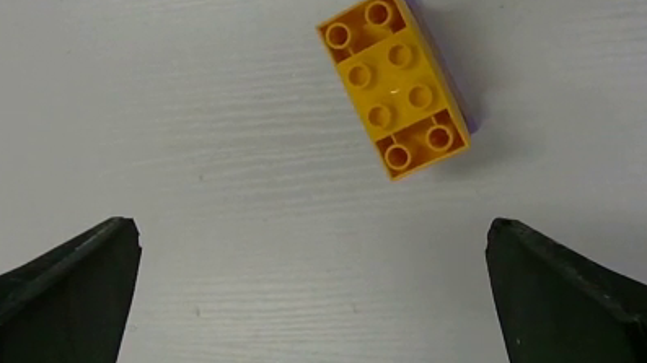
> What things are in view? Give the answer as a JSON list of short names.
["orange-yellow toy brick", "purple-blue piece under the brick", "left gripper finger", "right gripper finger", "tabletop surface"]
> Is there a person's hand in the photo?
No, there is no person's hand in view.
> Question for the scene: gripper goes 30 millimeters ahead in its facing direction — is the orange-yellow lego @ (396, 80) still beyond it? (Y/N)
Y
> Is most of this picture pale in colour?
Yes, mostly pale grey.
